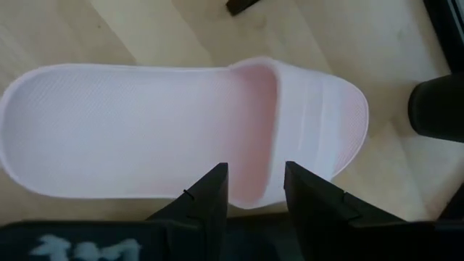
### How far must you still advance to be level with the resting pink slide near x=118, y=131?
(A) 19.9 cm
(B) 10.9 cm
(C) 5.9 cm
C

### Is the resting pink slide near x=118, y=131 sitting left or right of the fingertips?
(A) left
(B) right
A

